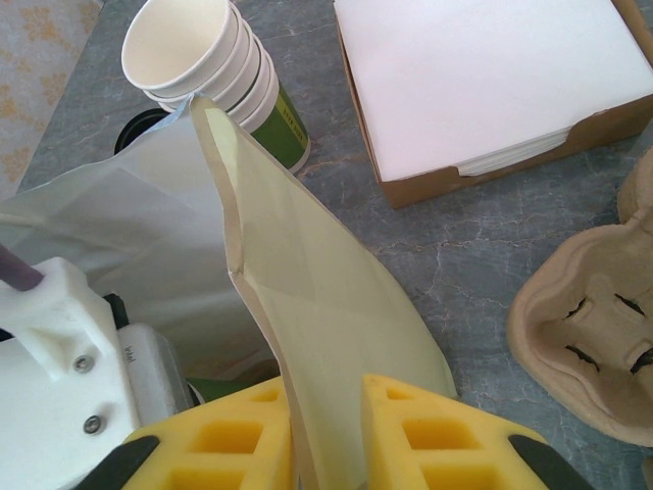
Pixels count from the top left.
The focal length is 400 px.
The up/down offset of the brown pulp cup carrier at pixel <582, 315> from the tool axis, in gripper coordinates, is 0.084 m down.
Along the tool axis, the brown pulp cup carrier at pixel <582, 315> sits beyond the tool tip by 0.143 m.
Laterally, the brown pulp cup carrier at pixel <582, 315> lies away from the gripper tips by 0.164 m right.
